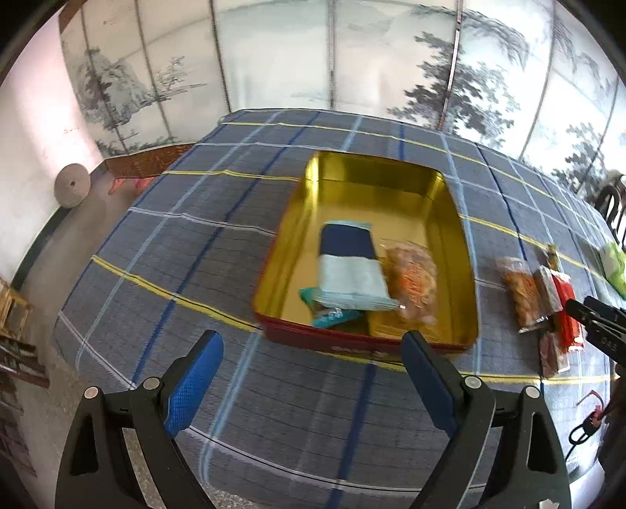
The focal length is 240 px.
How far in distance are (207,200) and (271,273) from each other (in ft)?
0.638

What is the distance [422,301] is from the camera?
17.1 cm

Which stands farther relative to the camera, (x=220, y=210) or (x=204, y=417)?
(x=220, y=210)

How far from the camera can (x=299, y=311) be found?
215 mm

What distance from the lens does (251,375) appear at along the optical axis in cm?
18.1

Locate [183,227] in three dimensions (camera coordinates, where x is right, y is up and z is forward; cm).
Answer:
(-17.1, 5.2, 28.6)

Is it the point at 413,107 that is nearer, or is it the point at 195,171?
the point at 195,171

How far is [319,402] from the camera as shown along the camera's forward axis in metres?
0.167

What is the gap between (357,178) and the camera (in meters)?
0.313

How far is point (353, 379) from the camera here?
178mm

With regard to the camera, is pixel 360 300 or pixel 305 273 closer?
pixel 360 300

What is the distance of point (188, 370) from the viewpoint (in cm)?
7.4

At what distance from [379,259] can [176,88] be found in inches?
53.84

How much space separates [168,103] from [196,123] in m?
0.237

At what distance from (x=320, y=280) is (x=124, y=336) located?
0.723ft

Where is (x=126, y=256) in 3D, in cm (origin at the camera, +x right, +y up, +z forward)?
(-25.7, 1.3, 26.1)

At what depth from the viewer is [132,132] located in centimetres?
109.9
